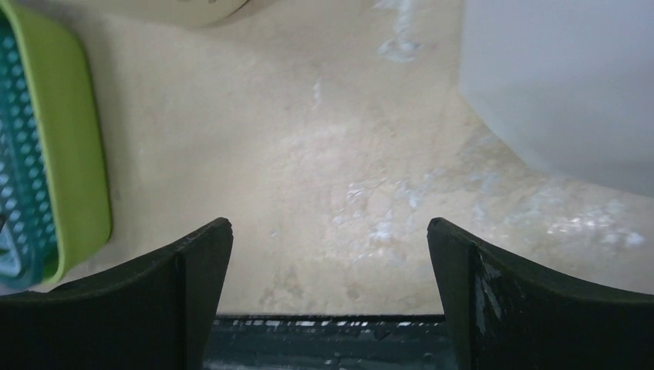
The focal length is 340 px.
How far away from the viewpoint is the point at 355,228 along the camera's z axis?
13.10 inches

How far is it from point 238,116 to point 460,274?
0.305 metres

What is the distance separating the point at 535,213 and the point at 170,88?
1.301 ft

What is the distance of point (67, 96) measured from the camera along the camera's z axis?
0.393 m

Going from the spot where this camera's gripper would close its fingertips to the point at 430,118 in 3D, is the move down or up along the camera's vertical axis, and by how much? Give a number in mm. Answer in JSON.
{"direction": "up", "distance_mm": 77}

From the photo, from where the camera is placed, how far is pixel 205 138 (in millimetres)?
382

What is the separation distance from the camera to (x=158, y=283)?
0.088m

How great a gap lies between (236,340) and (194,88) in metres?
0.312

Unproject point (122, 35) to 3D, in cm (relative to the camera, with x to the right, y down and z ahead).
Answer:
(-25.5, -18.7, 40.0)

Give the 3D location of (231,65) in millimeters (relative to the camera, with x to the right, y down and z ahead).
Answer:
(-106, -131, 349)

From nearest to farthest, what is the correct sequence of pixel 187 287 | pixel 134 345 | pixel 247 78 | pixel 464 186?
pixel 134 345
pixel 187 287
pixel 464 186
pixel 247 78

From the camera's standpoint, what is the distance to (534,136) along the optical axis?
25.8 cm

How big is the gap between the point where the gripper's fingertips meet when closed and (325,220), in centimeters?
19.5

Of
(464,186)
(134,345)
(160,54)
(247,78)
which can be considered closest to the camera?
(134,345)

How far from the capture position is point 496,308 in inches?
3.51

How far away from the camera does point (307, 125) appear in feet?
1.083

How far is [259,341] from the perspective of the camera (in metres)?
0.409

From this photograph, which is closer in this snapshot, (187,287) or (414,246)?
(187,287)

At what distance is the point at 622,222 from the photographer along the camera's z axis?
0.247 meters

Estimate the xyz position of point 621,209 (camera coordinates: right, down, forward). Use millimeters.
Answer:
(214, 14, 246)

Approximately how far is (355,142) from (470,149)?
10.1 cm

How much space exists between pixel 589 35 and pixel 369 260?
0.250m

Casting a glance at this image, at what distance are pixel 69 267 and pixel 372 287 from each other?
37.7 centimetres

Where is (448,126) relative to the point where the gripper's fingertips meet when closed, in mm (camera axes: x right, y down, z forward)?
(98, -69, 131)

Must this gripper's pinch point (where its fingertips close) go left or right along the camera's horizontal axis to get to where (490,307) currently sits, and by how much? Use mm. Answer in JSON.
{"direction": "right", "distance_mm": 45}

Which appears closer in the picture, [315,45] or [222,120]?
[315,45]

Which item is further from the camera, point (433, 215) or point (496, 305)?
point (433, 215)
